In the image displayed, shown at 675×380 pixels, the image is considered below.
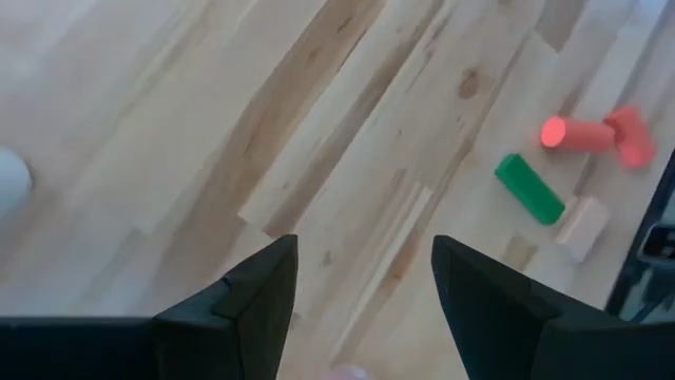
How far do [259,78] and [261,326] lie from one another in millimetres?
252

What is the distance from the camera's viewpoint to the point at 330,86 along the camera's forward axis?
0.979ft

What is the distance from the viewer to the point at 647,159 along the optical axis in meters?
0.36

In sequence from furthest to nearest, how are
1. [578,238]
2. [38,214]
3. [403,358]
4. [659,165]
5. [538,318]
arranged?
[659,165]
[578,238]
[403,358]
[38,214]
[538,318]

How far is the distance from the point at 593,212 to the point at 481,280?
345mm

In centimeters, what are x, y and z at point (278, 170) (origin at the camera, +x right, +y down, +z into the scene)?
(-5.0, -1.9, 28.3)

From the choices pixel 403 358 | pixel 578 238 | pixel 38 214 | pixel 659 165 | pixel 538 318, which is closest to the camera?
pixel 538 318

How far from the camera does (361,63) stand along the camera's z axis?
12.07 inches

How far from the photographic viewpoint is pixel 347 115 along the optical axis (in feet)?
0.99

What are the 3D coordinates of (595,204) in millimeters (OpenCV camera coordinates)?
(258, 11, 341)

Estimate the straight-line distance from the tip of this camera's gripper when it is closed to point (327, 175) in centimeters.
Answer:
18.8

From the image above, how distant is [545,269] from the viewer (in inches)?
13.37

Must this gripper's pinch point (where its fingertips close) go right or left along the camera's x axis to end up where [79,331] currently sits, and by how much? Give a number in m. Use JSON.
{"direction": "left", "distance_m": 0.037}

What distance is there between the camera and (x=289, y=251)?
0.09m

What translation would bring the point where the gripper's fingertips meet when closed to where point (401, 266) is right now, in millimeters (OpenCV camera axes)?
(45, 46, 194)

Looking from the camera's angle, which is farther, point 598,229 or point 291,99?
point 598,229

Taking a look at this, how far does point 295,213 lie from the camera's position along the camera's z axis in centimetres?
28.4

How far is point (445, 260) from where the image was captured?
9.6 cm

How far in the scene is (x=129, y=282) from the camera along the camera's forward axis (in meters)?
0.25

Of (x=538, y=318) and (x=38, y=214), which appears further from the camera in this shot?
(x=38, y=214)

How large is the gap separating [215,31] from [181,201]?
14.1cm

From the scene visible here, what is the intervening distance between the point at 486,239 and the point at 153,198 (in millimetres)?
293

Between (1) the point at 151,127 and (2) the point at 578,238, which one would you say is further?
(2) the point at 578,238

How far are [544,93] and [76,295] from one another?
454 millimetres

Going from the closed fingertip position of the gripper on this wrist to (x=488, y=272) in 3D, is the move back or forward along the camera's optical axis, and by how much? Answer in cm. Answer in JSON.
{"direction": "back", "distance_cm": 3.1}

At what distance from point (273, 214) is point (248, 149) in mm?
57

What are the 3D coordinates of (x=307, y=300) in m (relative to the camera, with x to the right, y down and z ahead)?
(-0.027, 0.088, 0.282)
